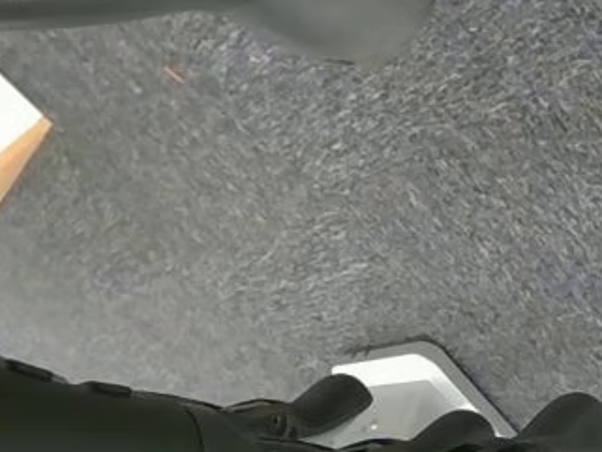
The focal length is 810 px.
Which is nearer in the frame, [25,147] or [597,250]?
[597,250]

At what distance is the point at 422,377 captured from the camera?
4.751 ft

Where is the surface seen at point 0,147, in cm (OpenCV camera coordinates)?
(-52.8, -13.6, 158.4)

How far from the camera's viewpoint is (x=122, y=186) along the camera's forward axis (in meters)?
1.665

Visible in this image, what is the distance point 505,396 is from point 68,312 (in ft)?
4.765

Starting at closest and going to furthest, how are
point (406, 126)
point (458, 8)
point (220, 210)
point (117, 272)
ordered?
1. point (458, 8)
2. point (406, 126)
3. point (220, 210)
4. point (117, 272)

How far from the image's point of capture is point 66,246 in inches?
81.42

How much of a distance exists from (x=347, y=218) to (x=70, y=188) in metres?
0.757

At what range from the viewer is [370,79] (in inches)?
41.02

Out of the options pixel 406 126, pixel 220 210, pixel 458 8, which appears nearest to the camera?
pixel 458 8

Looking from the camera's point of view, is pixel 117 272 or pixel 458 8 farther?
pixel 117 272

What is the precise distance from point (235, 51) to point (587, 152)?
512 mm

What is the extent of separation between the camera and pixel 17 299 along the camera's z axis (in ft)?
8.543

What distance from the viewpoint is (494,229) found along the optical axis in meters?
1.102

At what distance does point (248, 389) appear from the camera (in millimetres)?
2097

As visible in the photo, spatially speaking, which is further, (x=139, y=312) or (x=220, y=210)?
(x=139, y=312)

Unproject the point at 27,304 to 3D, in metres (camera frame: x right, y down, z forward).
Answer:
(-0.811, 0.246, 2.600)

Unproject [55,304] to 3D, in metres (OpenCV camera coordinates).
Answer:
(-0.688, 0.233, 2.447)

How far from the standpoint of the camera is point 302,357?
1770 millimetres

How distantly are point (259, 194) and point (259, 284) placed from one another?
0.950ft

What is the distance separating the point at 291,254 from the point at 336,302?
0.416 feet

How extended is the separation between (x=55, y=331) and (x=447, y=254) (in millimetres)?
1775

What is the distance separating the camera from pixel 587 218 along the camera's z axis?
982 mm
